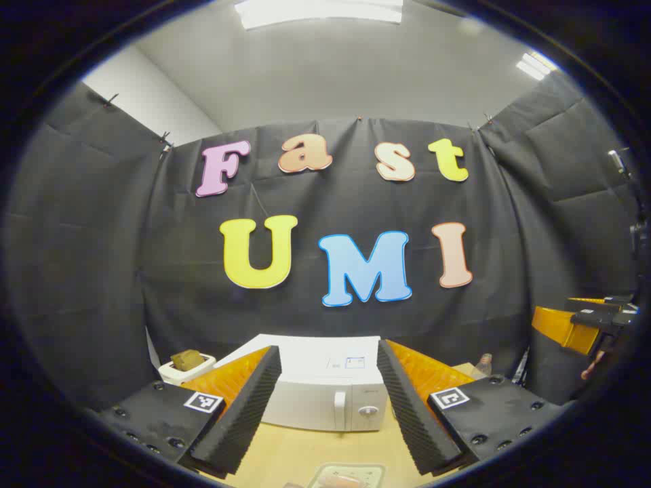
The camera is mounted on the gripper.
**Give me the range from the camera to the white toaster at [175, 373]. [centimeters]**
45.4

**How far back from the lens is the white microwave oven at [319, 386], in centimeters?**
38.4

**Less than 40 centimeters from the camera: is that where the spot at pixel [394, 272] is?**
Nope

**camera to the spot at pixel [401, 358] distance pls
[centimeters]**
11.5

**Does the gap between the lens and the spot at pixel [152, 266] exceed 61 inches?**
Nope

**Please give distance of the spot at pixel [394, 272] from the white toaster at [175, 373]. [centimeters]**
92.9

